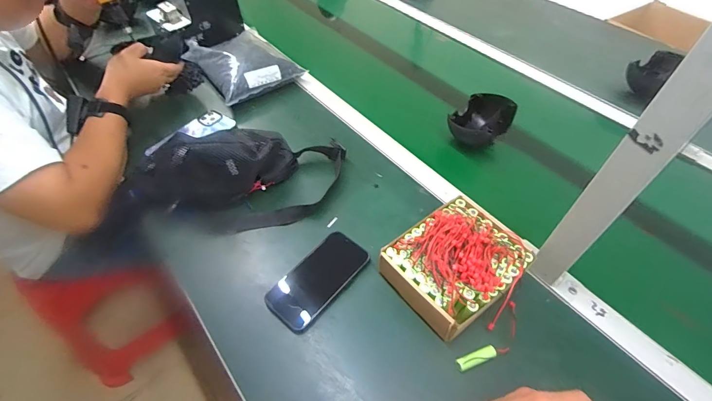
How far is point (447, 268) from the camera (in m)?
0.448
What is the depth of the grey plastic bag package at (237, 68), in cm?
80.2
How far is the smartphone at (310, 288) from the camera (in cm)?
50.1
